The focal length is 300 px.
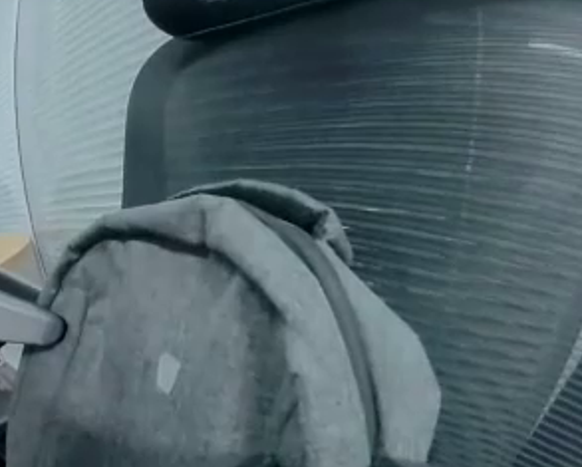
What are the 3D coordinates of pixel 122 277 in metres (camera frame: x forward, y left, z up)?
(0.181, 0.109, -0.024)

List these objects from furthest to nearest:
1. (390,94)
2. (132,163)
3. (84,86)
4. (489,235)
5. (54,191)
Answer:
(54,191), (84,86), (132,163), (390,94), (489,235)

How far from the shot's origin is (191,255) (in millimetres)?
159

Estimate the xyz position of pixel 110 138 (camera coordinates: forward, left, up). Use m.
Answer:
(0.500, 0.311, 0.177)

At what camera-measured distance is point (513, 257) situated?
0.19 meters

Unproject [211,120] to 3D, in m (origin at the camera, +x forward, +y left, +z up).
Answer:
(0.317, 0.082, 0.120)

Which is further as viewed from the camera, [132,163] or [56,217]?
[56,217]

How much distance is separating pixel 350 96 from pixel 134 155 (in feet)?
0.84

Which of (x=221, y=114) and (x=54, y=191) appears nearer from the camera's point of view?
(x=221, y=114)

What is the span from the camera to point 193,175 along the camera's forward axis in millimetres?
335

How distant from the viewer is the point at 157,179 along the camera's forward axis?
0.35 meters

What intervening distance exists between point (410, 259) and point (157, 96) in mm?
337

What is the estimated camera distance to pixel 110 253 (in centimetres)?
18.9

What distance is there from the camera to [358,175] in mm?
245

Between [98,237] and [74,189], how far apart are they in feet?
1.64

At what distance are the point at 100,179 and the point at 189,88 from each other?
0.32 metres

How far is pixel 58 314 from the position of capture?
205mm

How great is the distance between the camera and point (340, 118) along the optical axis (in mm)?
250

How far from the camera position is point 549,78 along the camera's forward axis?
0.17 meters

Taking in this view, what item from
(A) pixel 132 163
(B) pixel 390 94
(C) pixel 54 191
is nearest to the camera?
(B) pixel 390 94

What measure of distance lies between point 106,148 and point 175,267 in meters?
0.47

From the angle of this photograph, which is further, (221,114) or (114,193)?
(114,193)

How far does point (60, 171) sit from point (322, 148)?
2.027 feet
